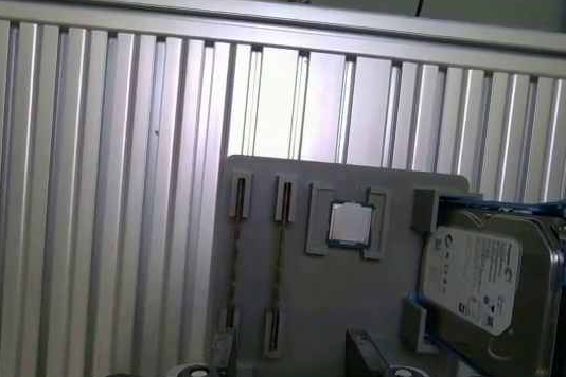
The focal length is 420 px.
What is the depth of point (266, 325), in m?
0.341
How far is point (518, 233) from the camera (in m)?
0.233
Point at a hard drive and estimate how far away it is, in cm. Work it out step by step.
Pixel: (492, 266)
Edges: (480, 368), (500, 212)
Span in the image = sqrt((500 - 480)^2 + (368 - 212)^2) = 157 px
Real span ≈ 9.7 cm
Depth = focal length * real span / span in the image = 420 * 9.7 / 157 = 25.9 cm
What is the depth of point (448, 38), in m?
0.347
